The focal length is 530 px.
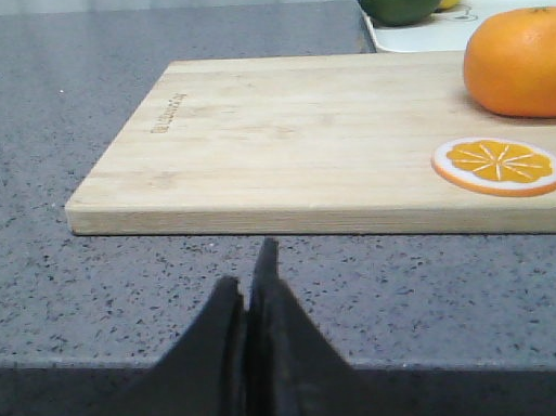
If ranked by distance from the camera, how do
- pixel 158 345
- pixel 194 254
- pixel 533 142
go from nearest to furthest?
1. pixel 158 345
2. pixel 194 254
3. pixel 533 142

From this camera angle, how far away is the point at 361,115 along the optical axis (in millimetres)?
333

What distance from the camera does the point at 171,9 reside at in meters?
0.748

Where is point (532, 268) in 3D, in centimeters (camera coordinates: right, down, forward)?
(10.4, 2.5, 22.4)

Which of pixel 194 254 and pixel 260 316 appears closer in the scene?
pixel 260 316

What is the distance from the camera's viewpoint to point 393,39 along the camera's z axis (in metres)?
0.535

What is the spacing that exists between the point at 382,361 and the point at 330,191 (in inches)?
3.65

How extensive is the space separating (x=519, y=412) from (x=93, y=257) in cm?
18.2

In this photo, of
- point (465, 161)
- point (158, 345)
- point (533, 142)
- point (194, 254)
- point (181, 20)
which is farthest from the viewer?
point (181, 20)

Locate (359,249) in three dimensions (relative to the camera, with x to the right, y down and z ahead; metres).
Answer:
(0.036, 0.019, 0.240)

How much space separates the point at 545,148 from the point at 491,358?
0.143 m

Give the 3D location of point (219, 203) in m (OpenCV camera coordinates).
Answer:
(-0.028, -0.002, 0.250)

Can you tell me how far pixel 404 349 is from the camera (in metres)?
0.189

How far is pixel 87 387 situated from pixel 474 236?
0.569 feet

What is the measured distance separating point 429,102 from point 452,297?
0.565 feet

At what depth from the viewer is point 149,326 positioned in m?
0.203

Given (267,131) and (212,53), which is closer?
(267,131)

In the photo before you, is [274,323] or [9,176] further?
[9,176]

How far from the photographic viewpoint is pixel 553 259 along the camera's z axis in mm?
229

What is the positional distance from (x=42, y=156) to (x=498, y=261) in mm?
275

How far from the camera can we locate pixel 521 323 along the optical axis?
7.80 inches

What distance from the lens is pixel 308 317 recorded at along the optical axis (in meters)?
0.101

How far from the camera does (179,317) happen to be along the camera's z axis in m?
0.206
